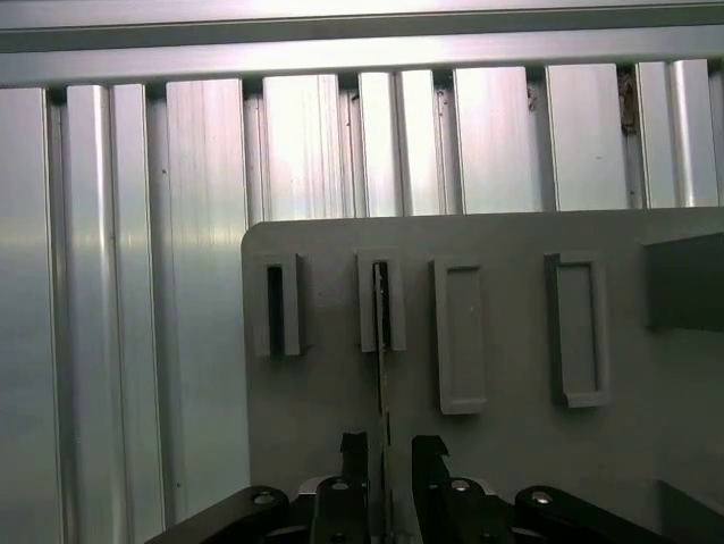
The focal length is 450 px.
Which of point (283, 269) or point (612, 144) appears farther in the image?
point (612, 144)

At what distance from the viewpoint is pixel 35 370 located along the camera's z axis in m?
0.178

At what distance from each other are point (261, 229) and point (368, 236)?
1.66 inches

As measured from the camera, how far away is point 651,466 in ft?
0.577

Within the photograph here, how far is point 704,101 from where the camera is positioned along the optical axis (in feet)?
0.634

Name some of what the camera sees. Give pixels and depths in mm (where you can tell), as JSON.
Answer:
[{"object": "gray plate", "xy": [317, 419], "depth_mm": 172}, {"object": "green memory stick", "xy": [384, 374]}]

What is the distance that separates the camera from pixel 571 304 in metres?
0.170

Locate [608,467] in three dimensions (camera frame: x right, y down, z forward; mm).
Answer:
(97, 77, 175)

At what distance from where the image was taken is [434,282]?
171 mm

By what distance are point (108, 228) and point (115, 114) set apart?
0.157 ft

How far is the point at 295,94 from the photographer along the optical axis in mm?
188

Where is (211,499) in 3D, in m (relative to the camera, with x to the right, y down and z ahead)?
(-0.060, 0.091, 0.177)

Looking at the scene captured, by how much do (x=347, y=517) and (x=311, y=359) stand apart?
8.4cm

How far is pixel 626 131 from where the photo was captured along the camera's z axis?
0.635 feet

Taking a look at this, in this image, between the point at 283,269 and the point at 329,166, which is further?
the point at 329,166

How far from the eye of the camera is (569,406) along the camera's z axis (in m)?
0.166
